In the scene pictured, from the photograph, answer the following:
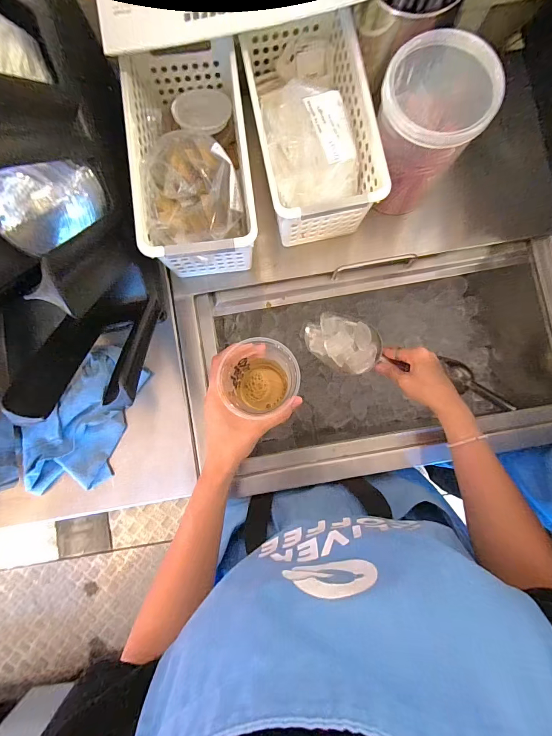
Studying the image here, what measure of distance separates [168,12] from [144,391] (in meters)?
0.44

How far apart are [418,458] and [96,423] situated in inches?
18.87

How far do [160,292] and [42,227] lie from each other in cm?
17.0

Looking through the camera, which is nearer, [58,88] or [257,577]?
[257,577]

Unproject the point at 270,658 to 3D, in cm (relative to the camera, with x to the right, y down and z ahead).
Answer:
(-0.3, 14.7, 17.1)

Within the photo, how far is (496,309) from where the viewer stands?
0.69 m

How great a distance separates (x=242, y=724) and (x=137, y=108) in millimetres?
555

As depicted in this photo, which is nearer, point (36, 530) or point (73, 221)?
point (73, 221)

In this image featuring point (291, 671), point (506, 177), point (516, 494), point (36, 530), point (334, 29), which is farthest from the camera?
point (36, 530)

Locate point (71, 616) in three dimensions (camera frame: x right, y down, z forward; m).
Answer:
(-0.740, 0.898, 1.220)

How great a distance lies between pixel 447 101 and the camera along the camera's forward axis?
41.8 cm

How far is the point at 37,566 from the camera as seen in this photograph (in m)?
1.24

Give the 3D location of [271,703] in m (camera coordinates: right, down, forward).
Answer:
(-0.002, 0.148, 0.149)

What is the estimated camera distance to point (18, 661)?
118.6 centimetres

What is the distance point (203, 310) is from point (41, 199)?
0.758 feet

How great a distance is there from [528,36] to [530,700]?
0.78 meters

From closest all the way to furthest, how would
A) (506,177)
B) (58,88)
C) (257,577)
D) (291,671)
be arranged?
1. (291,671)
2. (257,577)
3. (58,88)
4. (506,177)

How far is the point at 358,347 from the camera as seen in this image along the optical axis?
1.761ft

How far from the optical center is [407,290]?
0.72m

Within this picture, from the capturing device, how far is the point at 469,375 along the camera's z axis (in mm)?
653

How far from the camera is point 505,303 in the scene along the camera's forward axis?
26.74 inches

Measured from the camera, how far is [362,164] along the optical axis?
1.390 feet

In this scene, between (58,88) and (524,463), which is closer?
(58,88)
